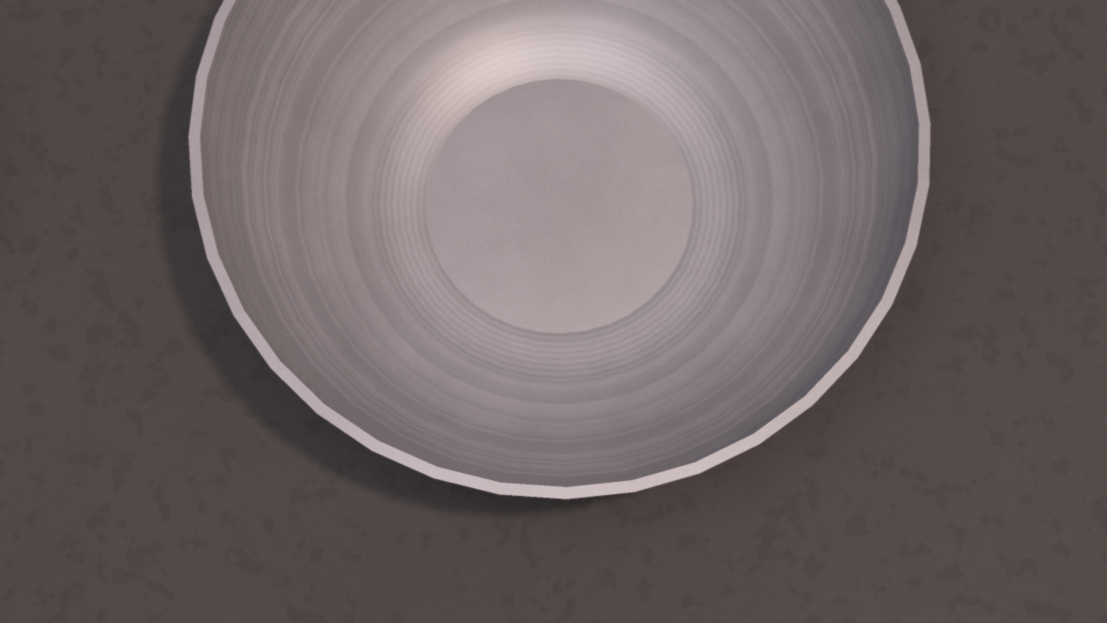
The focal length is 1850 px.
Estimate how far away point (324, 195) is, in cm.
54.1
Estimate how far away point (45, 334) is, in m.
0.548
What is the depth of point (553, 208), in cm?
55.3
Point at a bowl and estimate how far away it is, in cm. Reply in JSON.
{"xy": [559, 220], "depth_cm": 55.3}
